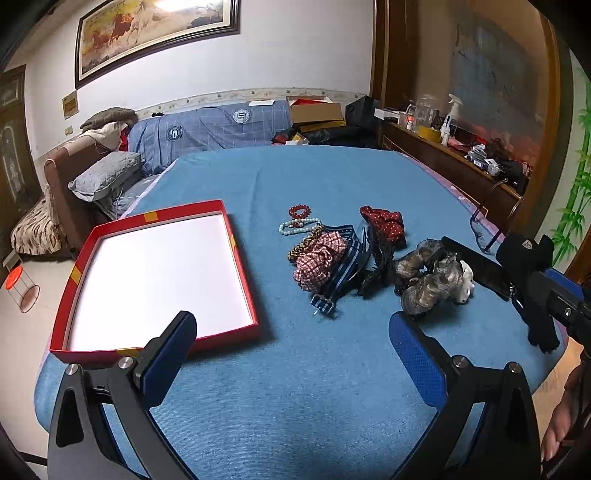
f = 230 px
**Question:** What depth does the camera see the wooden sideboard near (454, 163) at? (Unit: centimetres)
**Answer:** 65.6 cm

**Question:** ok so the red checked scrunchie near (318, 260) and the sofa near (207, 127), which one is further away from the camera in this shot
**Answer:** the sofa

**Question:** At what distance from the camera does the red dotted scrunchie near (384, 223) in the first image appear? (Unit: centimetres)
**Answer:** 35.2 cm

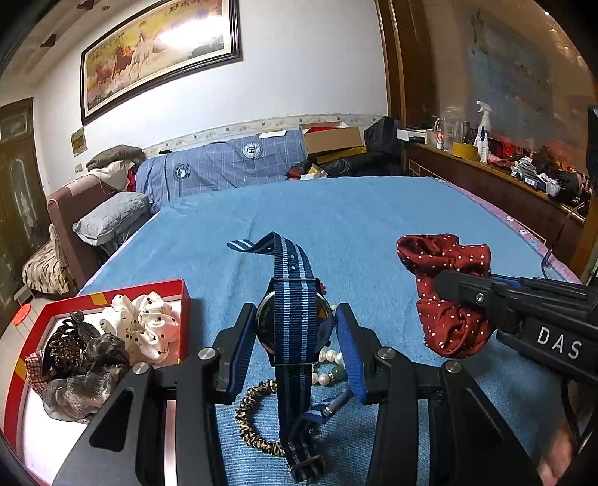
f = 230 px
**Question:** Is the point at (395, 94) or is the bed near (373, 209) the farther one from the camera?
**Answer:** the point at (395, 94)

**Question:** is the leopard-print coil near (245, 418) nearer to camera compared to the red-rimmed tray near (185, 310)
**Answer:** yes

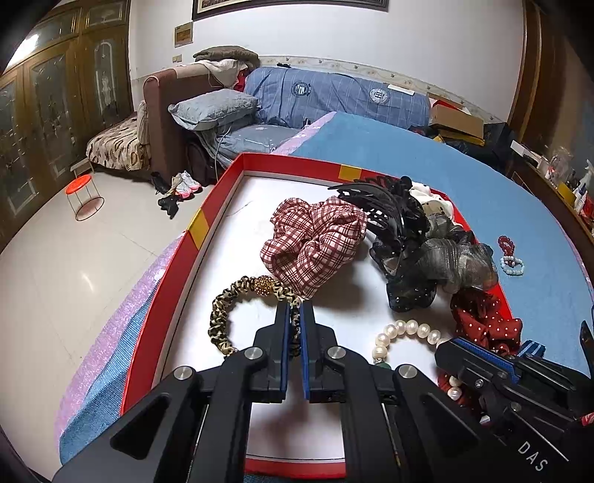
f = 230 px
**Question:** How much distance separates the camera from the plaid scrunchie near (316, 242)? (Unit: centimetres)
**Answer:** 12.9 cm

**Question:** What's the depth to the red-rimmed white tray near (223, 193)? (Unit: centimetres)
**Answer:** 19.9 cm

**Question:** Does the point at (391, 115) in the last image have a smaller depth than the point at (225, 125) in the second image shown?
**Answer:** yes

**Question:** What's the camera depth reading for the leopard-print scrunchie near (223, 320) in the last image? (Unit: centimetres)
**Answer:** 12.8 cm

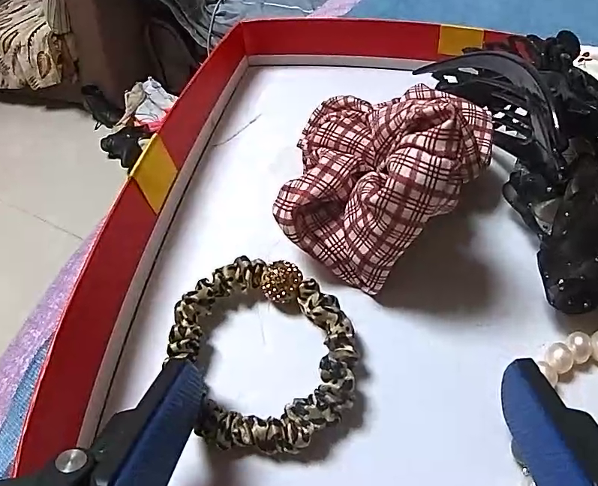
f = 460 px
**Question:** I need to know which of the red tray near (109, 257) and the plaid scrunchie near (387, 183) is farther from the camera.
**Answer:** the red tray

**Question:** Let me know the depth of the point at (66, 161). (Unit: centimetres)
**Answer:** 161.1 cm

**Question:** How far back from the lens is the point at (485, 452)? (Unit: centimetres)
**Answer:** 11.1 cm

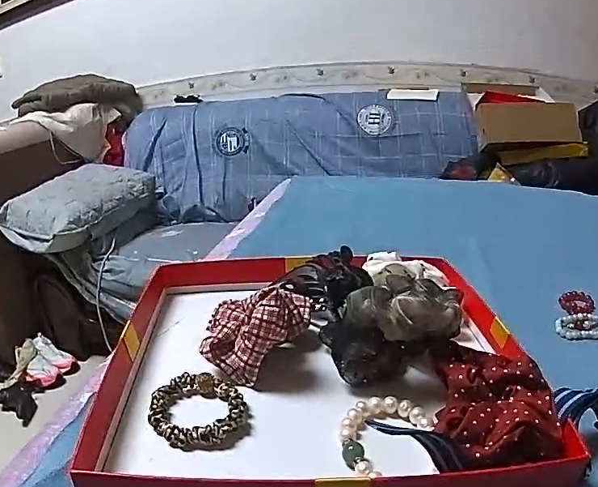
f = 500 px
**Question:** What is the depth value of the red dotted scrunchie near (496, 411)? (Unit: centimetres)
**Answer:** 24.0 cm

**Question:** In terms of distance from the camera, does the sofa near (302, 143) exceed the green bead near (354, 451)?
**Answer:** yes

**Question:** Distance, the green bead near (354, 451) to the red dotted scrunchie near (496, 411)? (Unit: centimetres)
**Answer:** 8.0 cm

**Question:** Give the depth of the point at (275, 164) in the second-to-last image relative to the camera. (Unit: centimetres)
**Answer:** 19.5 cm

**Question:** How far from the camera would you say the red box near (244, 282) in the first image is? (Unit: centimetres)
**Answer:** 24.6 cm

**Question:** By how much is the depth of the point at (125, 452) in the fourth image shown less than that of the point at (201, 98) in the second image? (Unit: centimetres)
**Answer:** 139.5 cm

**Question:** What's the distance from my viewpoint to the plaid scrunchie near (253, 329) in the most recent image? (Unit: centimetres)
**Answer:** 28.8 cm

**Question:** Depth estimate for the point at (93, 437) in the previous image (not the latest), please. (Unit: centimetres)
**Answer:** 12.2 cm

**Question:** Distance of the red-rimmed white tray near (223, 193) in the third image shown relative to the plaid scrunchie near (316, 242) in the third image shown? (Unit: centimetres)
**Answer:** 11.5 cm

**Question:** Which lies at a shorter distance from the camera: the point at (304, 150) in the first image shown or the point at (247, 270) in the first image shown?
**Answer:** the point at (247, 270) in the first image shown

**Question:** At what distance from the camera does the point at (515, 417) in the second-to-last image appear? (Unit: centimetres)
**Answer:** 9.9 cm

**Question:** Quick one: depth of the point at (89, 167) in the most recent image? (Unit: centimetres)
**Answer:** 193.4 cm

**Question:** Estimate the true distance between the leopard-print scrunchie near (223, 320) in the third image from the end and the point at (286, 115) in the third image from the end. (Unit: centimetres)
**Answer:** 172.3 cm

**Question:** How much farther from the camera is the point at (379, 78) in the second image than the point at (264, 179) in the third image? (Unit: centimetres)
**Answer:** 114.4 cm

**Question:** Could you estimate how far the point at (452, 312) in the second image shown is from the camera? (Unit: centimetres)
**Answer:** 10.5 cm

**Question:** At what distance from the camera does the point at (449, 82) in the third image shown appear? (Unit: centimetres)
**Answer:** 109.2 cm

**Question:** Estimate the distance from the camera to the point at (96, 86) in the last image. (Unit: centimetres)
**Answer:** 203.3 cm

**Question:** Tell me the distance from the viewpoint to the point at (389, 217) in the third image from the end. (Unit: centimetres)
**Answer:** 14.5 cm

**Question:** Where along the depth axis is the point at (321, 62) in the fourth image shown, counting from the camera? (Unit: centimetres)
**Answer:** 24.8 cm

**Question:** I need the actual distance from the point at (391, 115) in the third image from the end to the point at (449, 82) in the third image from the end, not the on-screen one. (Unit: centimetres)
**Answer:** 67.5 cm

